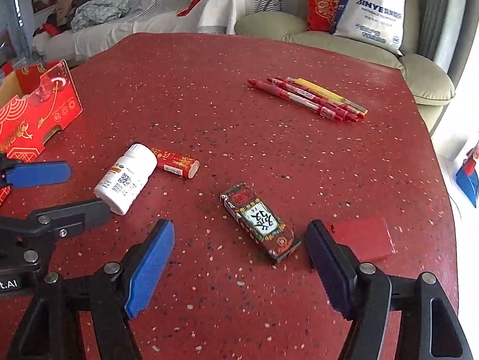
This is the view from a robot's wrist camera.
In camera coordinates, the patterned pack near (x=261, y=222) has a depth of 156 mm.
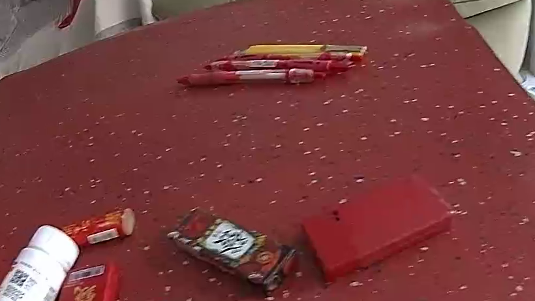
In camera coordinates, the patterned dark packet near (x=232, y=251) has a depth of 191 mm.
